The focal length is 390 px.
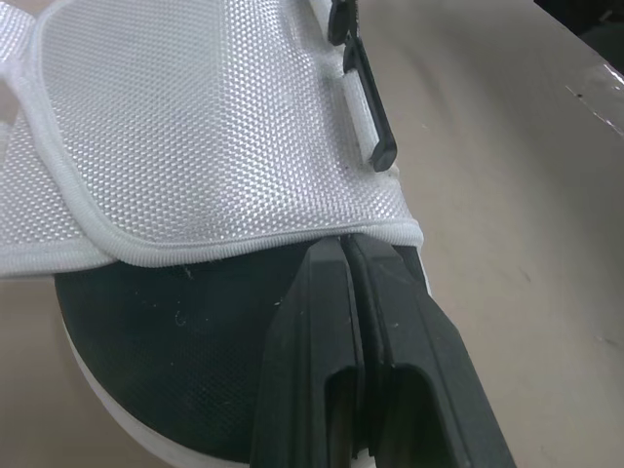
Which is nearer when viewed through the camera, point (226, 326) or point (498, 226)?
point (226, 326)

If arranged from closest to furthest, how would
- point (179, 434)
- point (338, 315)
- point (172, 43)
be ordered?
point (338, 315) → point (179, 434) → point (172, 43)

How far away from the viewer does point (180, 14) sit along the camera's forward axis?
0.413ft

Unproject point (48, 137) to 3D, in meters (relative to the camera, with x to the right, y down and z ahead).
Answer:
(-0.081, -0.028, 0.117)

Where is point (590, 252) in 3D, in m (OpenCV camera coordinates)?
(0.107, 0.008, 0.147)

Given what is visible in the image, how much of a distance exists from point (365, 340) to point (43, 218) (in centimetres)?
9.5

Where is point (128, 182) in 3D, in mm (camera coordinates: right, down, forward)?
(-50, -13, 103)

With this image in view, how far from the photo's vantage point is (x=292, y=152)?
10.3 centimetres

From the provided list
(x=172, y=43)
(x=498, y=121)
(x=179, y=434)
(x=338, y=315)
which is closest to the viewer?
(x=338, y=315)

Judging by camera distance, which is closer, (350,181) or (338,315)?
(338,315)

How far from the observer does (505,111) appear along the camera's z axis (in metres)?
0.186

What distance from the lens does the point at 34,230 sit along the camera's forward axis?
0.103m

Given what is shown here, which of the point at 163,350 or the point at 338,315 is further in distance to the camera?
the point at 163,350

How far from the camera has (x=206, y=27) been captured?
121mm

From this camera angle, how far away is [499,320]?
132 millimetres

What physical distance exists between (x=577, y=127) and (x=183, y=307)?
194 millimetres

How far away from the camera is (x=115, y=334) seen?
98 millimetres

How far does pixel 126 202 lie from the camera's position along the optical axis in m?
0.101

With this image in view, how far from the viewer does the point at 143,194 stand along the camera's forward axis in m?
0.101

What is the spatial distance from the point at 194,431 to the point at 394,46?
20.4cm

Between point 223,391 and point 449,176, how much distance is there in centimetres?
12.6
